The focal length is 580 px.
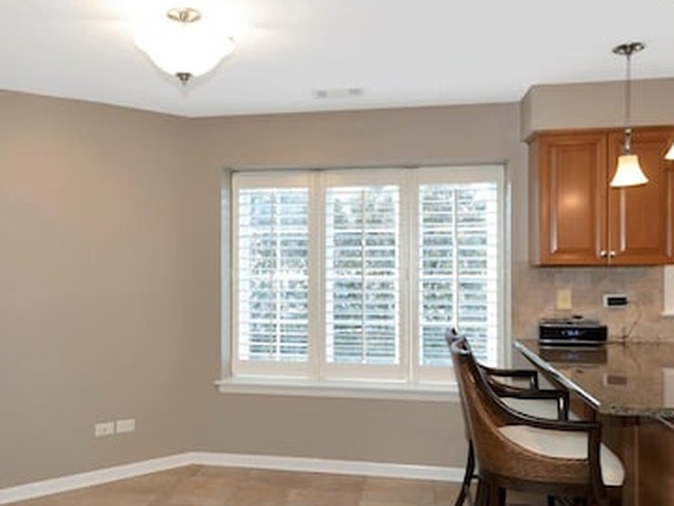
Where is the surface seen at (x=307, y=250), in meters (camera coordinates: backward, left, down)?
(-4.21, 0.22, -0.02)

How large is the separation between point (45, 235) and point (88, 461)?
1537 millimetres

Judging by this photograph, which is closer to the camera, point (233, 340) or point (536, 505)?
point (536, 505)

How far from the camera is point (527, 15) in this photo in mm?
2622

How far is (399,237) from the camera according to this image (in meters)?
4.13

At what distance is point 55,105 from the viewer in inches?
145

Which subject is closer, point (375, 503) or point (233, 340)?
point (375, 503)

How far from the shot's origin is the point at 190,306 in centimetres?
419

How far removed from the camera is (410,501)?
3.59 meters

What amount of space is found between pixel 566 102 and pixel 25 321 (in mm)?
3614

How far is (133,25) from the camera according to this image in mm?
2614

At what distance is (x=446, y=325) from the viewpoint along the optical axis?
4.08 m

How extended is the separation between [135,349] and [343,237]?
1673mm

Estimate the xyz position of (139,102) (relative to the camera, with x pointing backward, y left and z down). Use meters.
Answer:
(-3.86, 1.35, -1.02)

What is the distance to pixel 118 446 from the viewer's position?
388cm

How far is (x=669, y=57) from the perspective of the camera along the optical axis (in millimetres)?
3174

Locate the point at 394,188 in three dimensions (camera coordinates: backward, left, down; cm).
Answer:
(-416, -39, -46)

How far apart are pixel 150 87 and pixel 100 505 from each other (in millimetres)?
2586

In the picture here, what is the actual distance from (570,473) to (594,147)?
2.10 m

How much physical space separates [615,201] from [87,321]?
345cm
